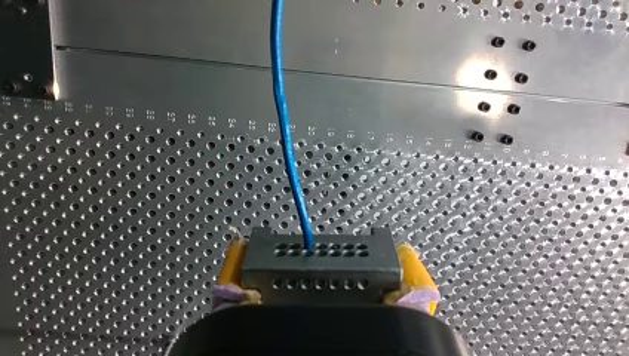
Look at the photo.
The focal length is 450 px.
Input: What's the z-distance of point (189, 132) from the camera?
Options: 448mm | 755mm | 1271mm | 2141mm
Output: 448mm
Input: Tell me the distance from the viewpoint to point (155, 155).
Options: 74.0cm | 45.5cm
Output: 45.5cm
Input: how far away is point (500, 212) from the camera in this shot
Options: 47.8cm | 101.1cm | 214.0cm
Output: 47.8cm
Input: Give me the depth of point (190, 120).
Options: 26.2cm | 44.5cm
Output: 44.5cm
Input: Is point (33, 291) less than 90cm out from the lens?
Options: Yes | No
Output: Yes
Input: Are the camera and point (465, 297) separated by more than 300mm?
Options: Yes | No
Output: Yes
